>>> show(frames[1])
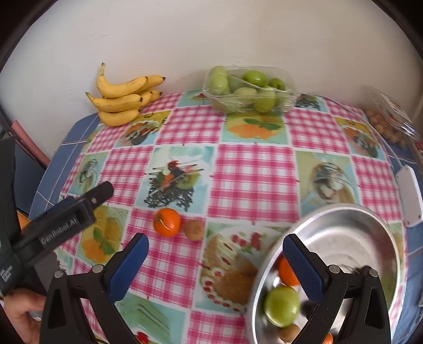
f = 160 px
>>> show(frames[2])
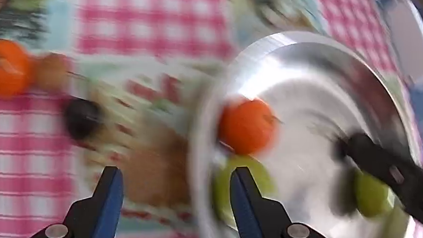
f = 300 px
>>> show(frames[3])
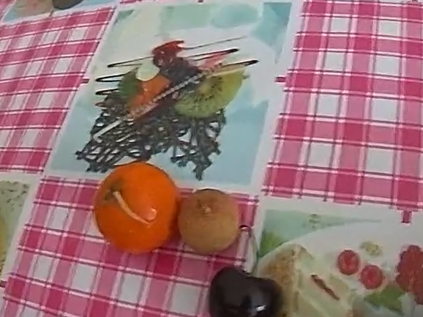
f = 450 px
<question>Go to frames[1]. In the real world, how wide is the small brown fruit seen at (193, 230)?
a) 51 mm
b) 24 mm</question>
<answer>b</answer>
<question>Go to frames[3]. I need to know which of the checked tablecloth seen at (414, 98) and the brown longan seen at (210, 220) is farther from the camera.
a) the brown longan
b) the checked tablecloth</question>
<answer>b</answer>
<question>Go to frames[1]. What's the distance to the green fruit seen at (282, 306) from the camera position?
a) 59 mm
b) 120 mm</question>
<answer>b</answer>
